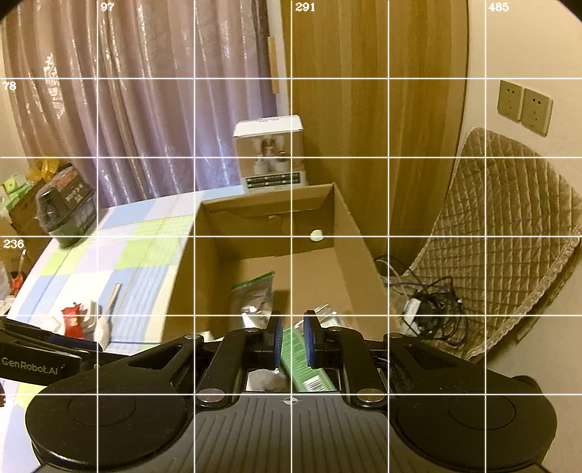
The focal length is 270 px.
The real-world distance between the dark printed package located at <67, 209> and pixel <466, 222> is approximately 1033 millimetres.
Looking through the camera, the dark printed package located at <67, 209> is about 524 millimetres away.
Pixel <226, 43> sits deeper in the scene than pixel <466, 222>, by 452 millimetres.
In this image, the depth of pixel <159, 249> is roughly 534 millimetres.
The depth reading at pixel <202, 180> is 1584 millimetres.
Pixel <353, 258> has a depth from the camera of 349 millimetres.
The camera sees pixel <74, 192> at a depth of 553 millimetres.
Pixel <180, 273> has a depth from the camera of 298 millimetres.
